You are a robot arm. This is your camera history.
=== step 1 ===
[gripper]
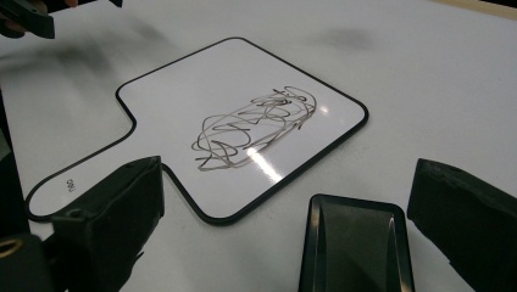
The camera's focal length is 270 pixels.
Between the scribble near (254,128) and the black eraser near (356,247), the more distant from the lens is the scribble.
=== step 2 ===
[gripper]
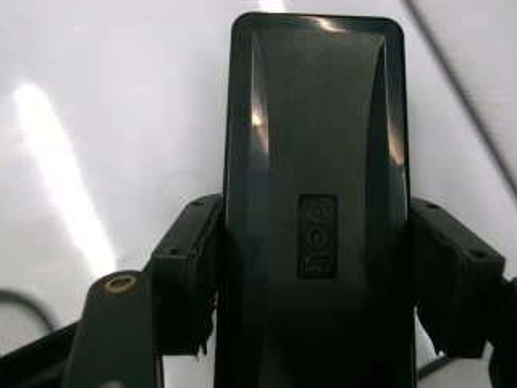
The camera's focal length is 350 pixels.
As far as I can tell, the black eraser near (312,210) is 8 cm from the camera.
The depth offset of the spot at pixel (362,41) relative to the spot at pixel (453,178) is -4 cm.
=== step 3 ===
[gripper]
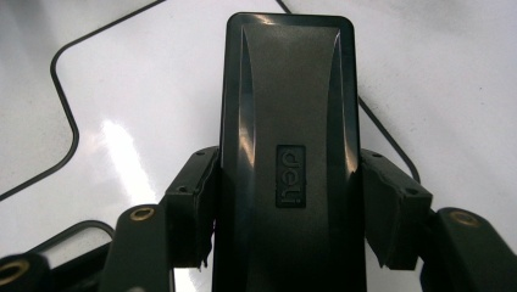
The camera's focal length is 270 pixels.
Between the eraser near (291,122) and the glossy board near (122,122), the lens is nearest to the eraser.
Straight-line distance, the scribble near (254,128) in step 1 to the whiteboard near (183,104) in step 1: 8 cm.
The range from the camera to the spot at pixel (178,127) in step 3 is 16 cm.
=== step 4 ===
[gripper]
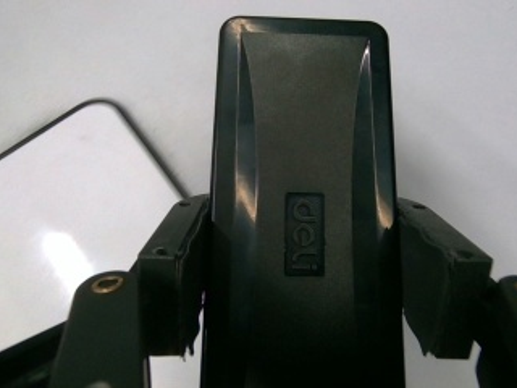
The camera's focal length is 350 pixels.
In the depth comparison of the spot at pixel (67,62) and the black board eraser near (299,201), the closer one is the black board eraser near (299,201).
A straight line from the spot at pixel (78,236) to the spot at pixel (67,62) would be 12 cm long.
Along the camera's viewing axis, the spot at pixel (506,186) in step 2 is 12 cm out.
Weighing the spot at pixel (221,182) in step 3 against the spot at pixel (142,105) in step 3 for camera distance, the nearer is the spot at pixel (221,182) in step 3.
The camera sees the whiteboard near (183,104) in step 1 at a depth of 25 cm.
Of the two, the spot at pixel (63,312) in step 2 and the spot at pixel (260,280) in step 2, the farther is the spot at pixel (63,312) in step 2.
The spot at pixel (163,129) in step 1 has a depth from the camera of 23 cm.
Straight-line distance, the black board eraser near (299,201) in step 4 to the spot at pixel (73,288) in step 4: 14 cm.
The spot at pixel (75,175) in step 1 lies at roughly 20 cm from the camera.
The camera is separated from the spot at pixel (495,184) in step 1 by 17 cm.
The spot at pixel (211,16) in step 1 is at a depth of 39 cm.
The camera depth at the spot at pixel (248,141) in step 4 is 8 cm.
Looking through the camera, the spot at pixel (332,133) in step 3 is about 8 cm away.
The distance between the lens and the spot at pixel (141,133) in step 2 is 12 cm.
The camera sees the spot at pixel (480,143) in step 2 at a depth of 12 cm.
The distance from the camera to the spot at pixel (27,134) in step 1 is 25 cm.
